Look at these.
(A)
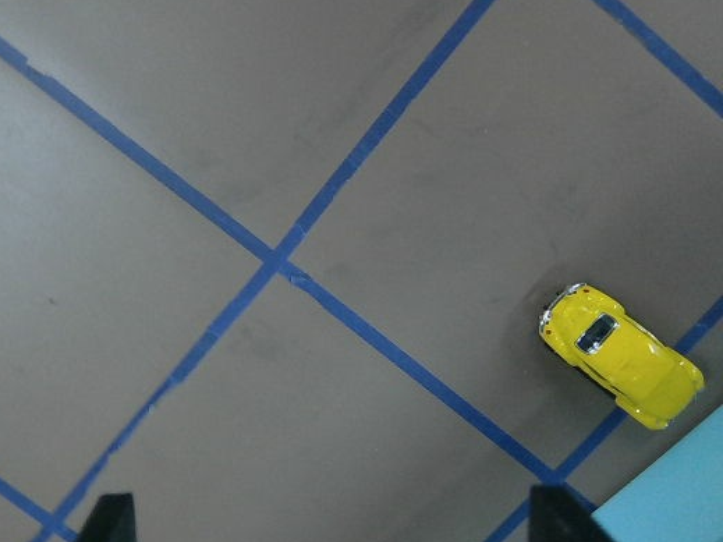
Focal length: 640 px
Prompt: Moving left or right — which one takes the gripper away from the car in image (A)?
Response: left

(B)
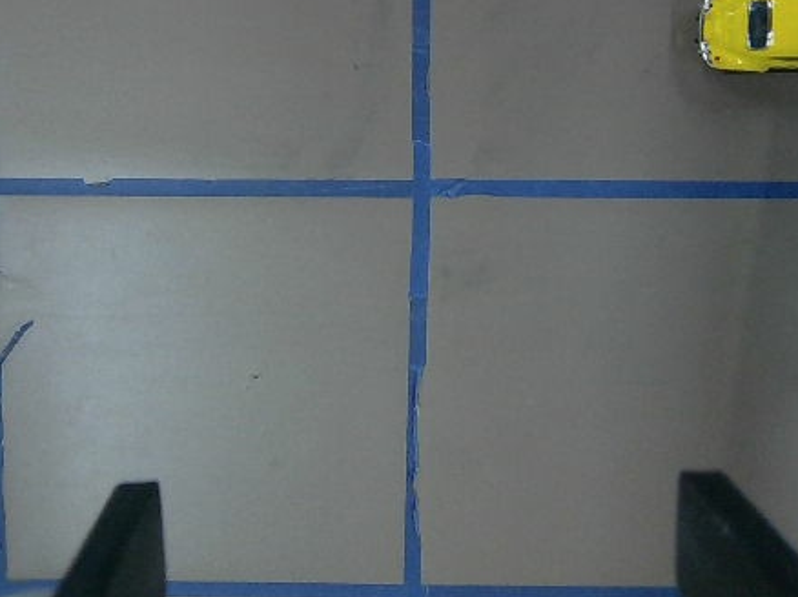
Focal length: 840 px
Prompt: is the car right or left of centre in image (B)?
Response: right

